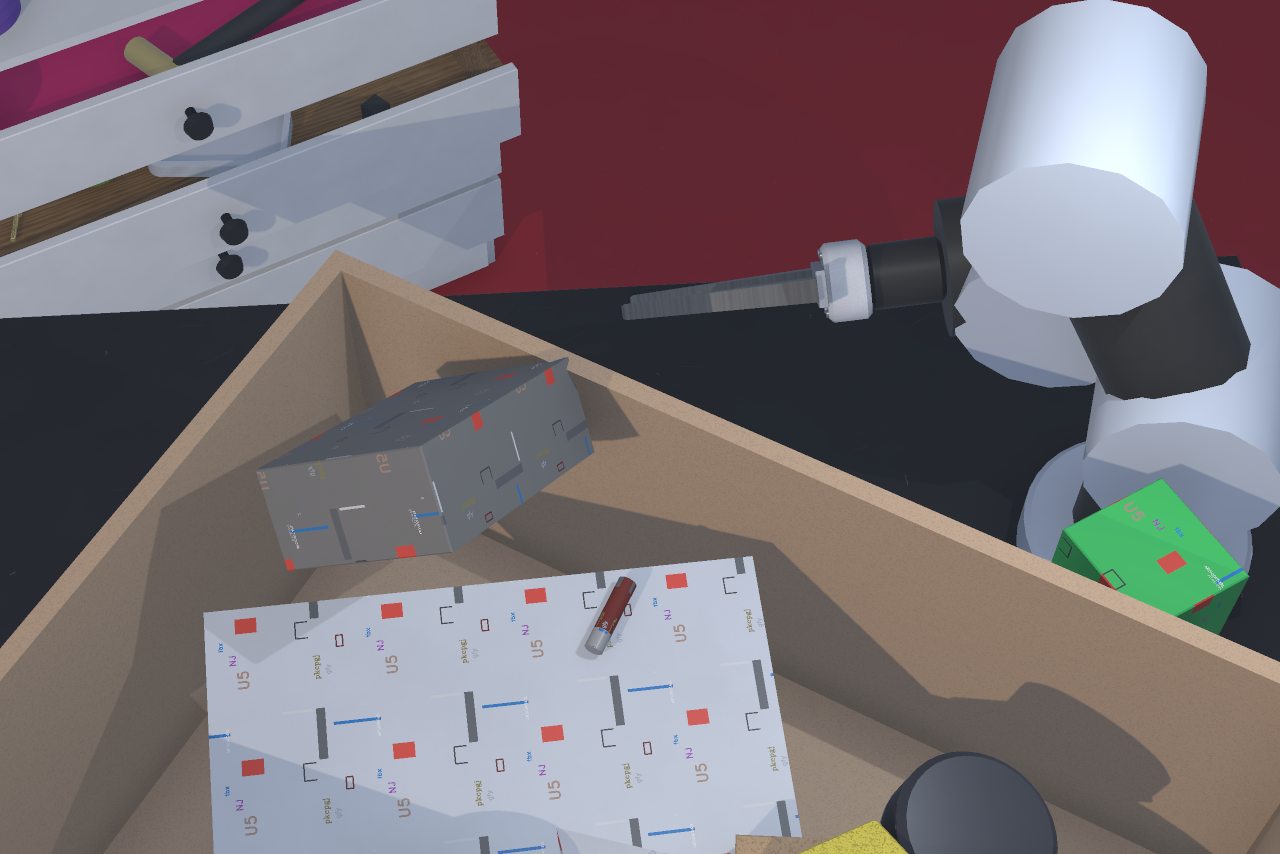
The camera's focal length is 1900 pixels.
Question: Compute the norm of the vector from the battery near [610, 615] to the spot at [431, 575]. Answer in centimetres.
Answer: 23

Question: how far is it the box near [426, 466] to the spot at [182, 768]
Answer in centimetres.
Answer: 33

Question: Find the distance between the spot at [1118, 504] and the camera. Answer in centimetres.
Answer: 102

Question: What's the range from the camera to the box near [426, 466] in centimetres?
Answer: 91

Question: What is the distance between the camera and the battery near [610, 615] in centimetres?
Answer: 101

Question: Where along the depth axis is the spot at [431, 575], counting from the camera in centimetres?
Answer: 121

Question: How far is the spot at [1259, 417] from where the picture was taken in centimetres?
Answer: 103

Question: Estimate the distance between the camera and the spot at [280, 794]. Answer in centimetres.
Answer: 97

